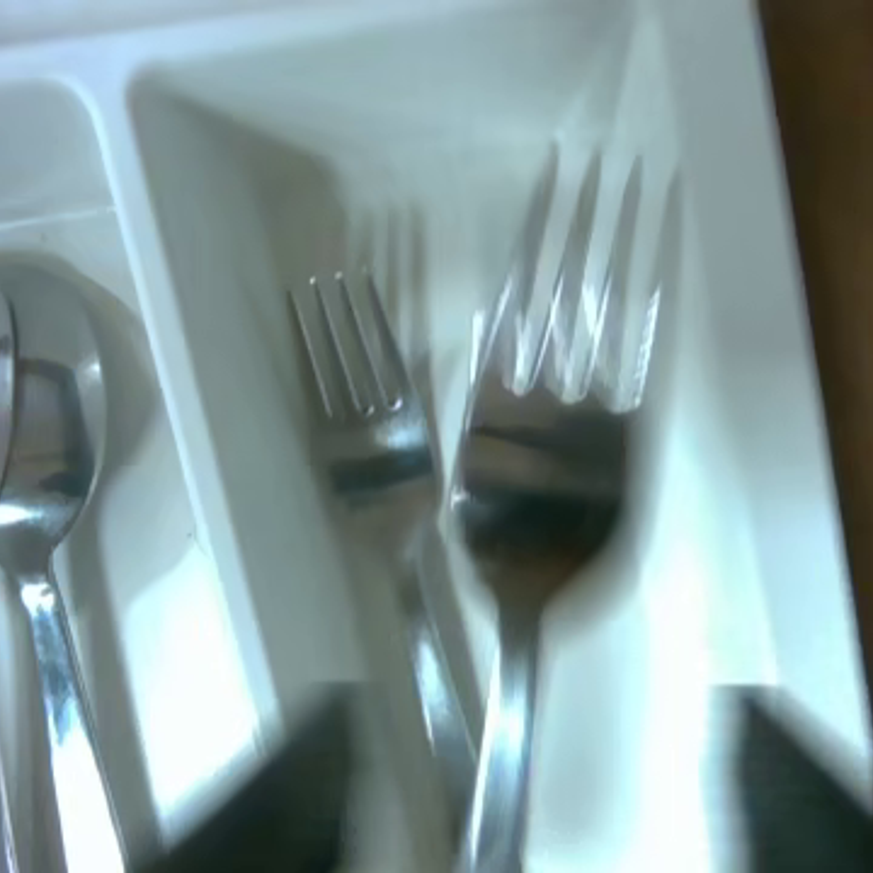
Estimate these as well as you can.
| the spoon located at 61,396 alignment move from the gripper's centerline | 10.6 cm left; 0.6 cm up. |
